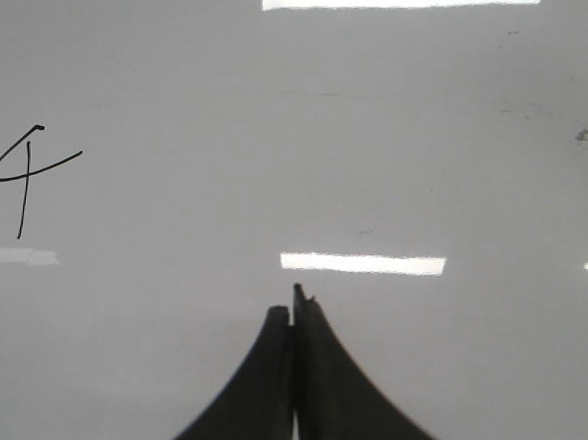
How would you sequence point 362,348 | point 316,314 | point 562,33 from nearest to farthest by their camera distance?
point 316,314 < point 362,348 < point 562,33

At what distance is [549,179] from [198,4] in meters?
0.278

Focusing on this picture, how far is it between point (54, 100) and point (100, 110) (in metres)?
0.036

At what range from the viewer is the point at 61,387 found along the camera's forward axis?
0.325 meters

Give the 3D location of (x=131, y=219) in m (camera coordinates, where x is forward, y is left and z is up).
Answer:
(0.339, 0.112, 0.001)

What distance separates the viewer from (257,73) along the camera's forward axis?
13.87 inches

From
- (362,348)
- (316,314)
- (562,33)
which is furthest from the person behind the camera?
(562,33)

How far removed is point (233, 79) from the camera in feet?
1.155

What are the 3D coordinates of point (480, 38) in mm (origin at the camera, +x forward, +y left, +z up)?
(349, -132, 129)

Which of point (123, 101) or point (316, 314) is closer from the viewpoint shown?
point (316, 314)

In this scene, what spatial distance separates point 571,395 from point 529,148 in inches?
6.28

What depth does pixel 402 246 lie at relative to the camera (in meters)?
0.328

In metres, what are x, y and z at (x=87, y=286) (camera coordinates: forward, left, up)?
(0.333, 0.140, -0.045)

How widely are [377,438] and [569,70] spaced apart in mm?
357

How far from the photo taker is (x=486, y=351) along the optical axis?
0.316 meters

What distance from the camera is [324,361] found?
0.283 ft

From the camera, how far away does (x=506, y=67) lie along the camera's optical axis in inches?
13.59

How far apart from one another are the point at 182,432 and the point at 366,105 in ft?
1.002

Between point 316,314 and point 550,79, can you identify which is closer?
point 316,314

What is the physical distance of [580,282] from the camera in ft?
1.052

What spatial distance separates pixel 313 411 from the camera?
0.074 meters

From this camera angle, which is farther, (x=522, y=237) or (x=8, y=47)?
(x=8, y=47)

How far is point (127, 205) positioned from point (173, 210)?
3.2 centimetres
